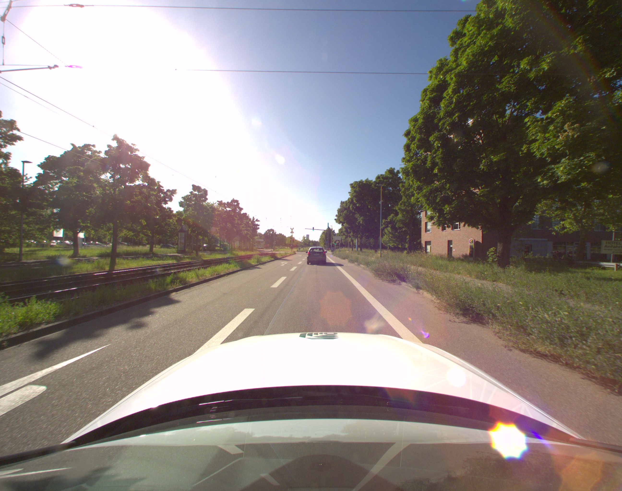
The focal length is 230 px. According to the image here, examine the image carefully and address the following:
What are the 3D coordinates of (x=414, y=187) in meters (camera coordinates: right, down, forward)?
(5.38, -3.04, 12.66)

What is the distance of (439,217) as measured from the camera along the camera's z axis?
37.2ft

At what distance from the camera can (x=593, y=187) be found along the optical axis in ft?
31.7

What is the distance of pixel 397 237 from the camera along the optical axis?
171ft

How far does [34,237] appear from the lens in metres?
25.8

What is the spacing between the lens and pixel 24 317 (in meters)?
4.38

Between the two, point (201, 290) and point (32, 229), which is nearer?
point (201, 290)

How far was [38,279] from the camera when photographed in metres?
10.5

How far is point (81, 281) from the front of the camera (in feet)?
37.4

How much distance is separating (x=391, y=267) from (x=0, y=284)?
15682mm

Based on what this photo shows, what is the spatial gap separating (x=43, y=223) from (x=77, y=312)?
2954 centimetres

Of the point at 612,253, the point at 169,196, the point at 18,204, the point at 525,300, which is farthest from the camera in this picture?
the point at 169,196

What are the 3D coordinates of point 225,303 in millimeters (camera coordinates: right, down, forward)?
(-2401, 1565, 6212)

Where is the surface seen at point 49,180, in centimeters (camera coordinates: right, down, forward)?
(-2707, -635, 2369)

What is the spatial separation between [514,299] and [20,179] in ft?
105

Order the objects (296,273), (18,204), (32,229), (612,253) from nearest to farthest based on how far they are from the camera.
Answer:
(296,273)
(612,253)
(18,204)
(32,229)

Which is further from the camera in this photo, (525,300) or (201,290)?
(201,290)

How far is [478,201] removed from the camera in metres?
13.0

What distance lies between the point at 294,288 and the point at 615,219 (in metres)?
23.8

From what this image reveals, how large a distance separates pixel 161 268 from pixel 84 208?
5764 millimetres

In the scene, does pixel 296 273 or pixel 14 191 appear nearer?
pixel 296 273

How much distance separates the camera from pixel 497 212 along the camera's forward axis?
11.3 metres

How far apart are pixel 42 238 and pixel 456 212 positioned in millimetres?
43449
